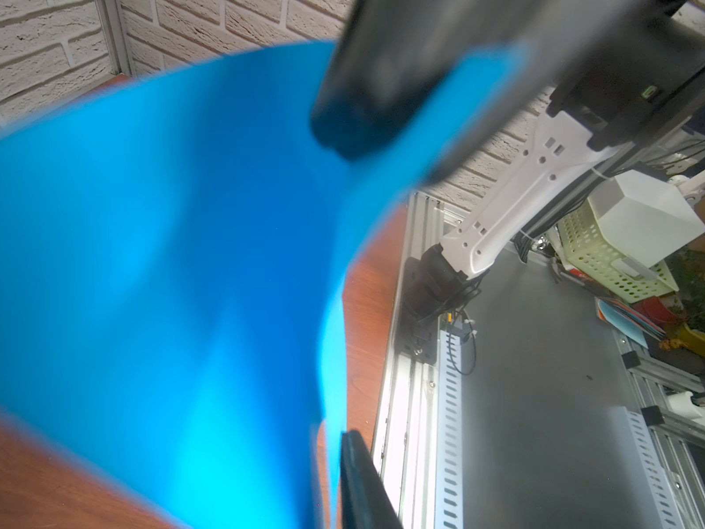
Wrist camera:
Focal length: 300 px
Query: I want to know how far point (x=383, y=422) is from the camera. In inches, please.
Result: approx. 16 inches
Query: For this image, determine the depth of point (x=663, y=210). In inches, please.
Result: approx. 26 inches
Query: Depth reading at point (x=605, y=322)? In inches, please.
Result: approx. 29 inches
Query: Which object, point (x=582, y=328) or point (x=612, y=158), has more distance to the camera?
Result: point (x=582, y=328)
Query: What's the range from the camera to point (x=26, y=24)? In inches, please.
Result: approx. 18 inches
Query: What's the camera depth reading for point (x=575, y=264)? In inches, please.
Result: approx. 28 inches
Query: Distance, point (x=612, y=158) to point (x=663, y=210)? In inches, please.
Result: approx. 21 inches
